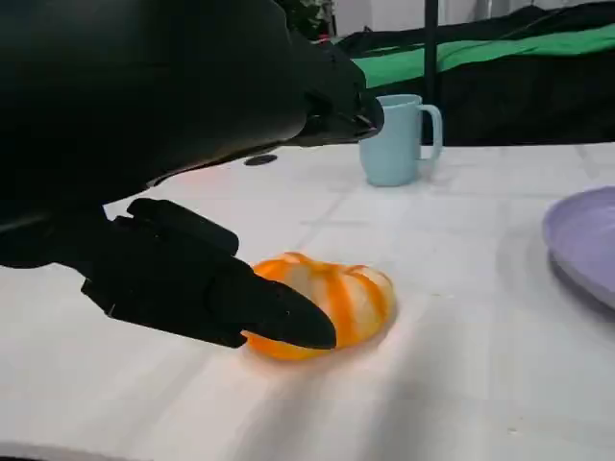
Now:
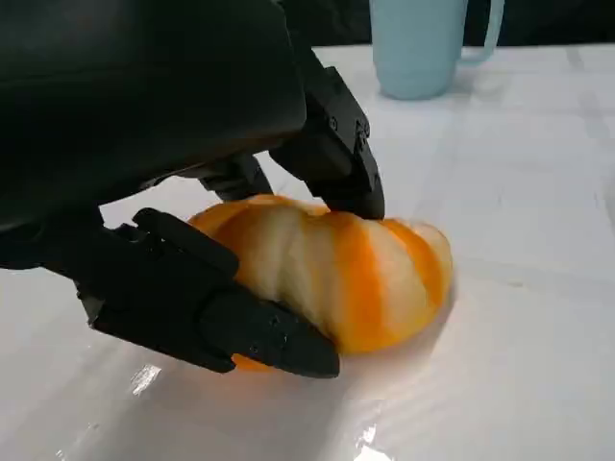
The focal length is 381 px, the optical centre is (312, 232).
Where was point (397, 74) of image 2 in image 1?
[375, 169]
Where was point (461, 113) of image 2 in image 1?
[419, 196]
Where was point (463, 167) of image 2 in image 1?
[415, 232]
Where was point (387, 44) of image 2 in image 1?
[368, 151]
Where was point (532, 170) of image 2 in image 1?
[458, 233]
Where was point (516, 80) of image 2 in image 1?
[460, 172]
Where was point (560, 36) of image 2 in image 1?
[507, 134]
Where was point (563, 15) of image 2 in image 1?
[507, 119]
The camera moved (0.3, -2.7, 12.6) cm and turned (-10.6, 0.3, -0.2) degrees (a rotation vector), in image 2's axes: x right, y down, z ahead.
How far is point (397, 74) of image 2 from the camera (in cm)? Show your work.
In image 1: (375, 169)
Lens distortion: small
Without the rotation = (375, 169) rotated by (10.6, -0.3, 0.2) degrees = (376, 94)
Disparity in x = 376 - 397 = -21 px
Pixels from centre = 376 - 312 = 64 px
Depth = (focal length * move right - pixels from centre * move ahead) / disparity = (381 * 0.3 - 64 * 12.6) / (-21) = (114.3 - 806.4) / (-21) = -692.1 / (-21) = 33.0 cm
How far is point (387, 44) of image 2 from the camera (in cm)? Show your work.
In image 1: (368, 151)
Lens distortion: small
Without the rotation = (368, 151) rotated by (10.6, -0.3, 0.2) degrees = (370, 74)
Disparity in y = 74 - 44 = 30 px
Pixels from centre = 74 - 232 = -158 px
Depth = (focal length * move down - pixels from centre * move ahead) / disparity = (381 * (-2.7) - (-158) * 12.6) / 30 = (-1028.7 - (-1990.8)) / 30 = 962.1 / 30 = 32.1 cm
